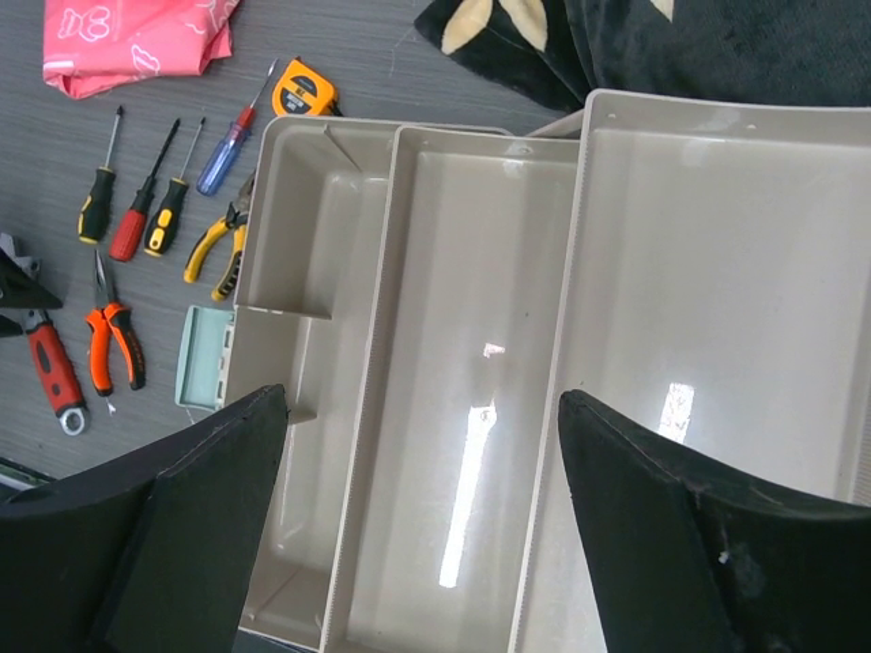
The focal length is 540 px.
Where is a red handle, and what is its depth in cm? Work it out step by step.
Location: (125, 244)
Opposite edges: (119, 261), (137, 211)
Size in the image = √((137 − 119)² + (261 − 211)²) = 53 px
Physical size ≈ 5.8 cm
Depth = focal length × physical size ÷ size in the image = 540 × 5.8 ÷ 53 = 59.1 cm
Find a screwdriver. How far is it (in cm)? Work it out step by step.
Location: (225, 155)
Opposite edges: (203, 194), (277, 61)
Size in the image = √((277 − 203)² + (194 − 61)²) = 152 px
Physical size ≈ 16.1 cm
Depth = focal length × physical size ÷ size in the image = 540 × 16.1 ÷ 152 = 57.2 cm
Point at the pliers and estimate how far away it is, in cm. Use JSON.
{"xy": [234, 223], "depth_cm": 55.6}
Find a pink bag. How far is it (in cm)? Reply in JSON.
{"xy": [104, 44], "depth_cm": 56.6}
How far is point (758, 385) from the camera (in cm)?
28.7
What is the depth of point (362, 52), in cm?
54.3
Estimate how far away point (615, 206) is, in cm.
30.4
